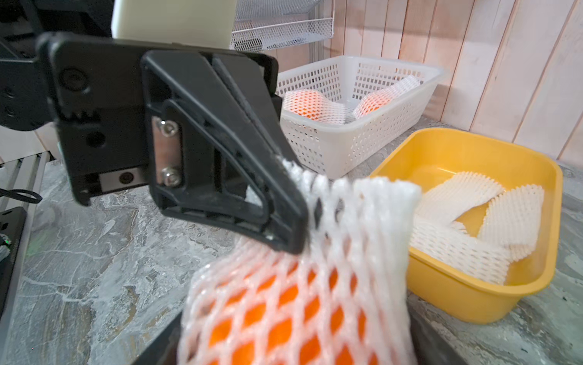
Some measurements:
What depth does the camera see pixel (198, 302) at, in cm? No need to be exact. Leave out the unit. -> 8
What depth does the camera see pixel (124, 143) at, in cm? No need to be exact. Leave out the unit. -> 11
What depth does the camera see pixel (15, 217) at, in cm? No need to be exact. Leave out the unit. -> 38
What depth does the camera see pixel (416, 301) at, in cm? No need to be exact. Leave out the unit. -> 25
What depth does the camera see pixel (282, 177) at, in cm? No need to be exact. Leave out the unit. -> 8
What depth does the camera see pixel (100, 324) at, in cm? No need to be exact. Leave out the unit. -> 26
